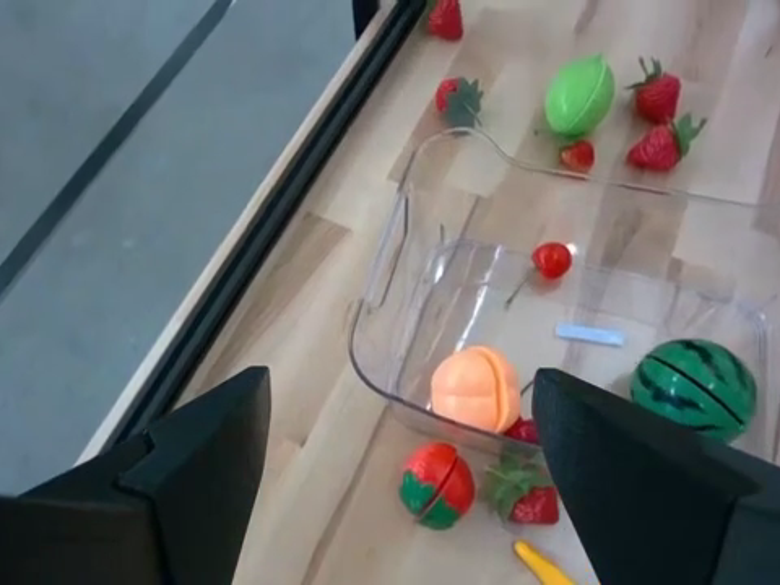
Query: Suppose a pointer is wrongly resting on the toy watermelon instead of the peach-coloured fruit @ (x=476, y=390). To fix it, should it slide left or right in the picture?
a) right b) left
Result: b) left
Query: After a quarter turn to the right, which edge would the toy watermelon be closer to, the top or bottom?
a) bottom b) top
Result: a) bottom
Query: Reading the photo row by row from the top, which of the toy watermelon or the cherry @ (x=551, y=259) would you reach first?
a) the toy watermelon b) the cherry
Result: b) the cherry
Query: If the hand sits mid-frame, which side of it, right or left, has less room to spare because of the cherry @ (x=551, y=259)?
a) right b) left
Result: a) right
